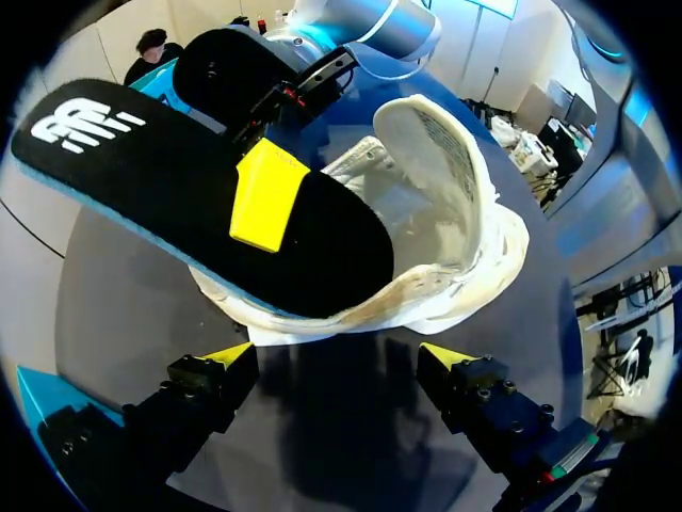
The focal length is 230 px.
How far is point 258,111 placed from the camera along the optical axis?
0.105m

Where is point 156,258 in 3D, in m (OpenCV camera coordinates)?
(-0.227, -0.003, 0.212)

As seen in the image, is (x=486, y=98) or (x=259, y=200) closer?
(x=259, y=200)

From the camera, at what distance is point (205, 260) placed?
0.210ft

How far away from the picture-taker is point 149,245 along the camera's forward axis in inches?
8.62

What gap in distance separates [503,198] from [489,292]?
19.7 cm

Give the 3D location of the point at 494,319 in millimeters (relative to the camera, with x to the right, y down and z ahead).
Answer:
(165, 61, 191)

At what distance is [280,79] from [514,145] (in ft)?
7.973

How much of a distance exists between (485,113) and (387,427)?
242.5cm

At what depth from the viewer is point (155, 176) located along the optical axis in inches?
2.01

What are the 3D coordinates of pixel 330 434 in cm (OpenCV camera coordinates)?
(-0.7, 14.9, 15.2)

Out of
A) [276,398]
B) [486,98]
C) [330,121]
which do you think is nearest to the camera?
[276,398]

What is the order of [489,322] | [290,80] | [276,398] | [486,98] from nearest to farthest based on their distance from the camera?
[290,80]
[276,398]
[489,322]
[486,98]

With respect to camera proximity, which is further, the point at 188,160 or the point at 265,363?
the point at 265,363

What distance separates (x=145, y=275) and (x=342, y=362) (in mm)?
254

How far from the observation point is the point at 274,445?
0.476 feet

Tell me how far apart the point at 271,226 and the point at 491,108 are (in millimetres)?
2857

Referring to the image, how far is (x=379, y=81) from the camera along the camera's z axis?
38.8 centimetres

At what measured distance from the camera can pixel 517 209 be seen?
250mm

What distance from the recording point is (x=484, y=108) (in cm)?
148.1

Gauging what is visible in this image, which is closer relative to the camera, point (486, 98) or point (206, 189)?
point (206, 189)

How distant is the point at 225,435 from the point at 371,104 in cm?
51.7

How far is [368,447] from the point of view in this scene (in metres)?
0.147
